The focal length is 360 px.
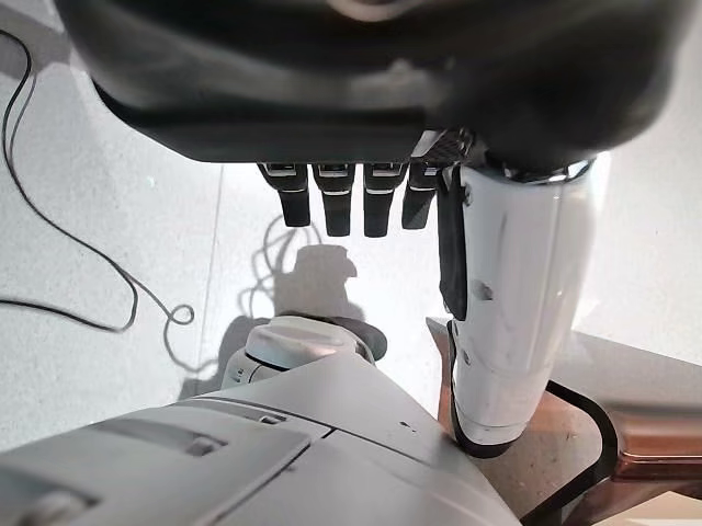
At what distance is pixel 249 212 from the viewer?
578 mm

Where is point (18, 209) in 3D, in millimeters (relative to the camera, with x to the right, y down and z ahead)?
(-520, -75, 534)

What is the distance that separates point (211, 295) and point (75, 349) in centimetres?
20.0

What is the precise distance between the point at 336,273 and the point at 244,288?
0.479 feet

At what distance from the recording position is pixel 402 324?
0.579 m

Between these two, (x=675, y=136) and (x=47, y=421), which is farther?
(x=675, y=136)

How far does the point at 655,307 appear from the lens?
0.645 meters

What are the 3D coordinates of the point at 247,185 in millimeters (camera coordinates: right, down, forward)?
(-188, -120, 584)

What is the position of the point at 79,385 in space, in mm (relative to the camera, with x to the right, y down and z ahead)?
(-402, 180, 505)

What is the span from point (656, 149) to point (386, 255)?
0.590 m

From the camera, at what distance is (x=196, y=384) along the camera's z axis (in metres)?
0.525

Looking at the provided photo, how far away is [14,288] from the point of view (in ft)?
1.688

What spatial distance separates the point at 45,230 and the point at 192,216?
0.696ft

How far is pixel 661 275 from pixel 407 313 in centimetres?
49.0

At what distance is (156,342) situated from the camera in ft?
1.728

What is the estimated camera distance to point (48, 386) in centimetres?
50.0

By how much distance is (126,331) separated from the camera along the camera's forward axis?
52.4cm

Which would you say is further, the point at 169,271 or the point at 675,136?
the point at 675,136

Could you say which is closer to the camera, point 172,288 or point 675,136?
point 172,288

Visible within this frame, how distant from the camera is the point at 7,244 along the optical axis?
52.3cm

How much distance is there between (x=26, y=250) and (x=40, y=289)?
0.210ft
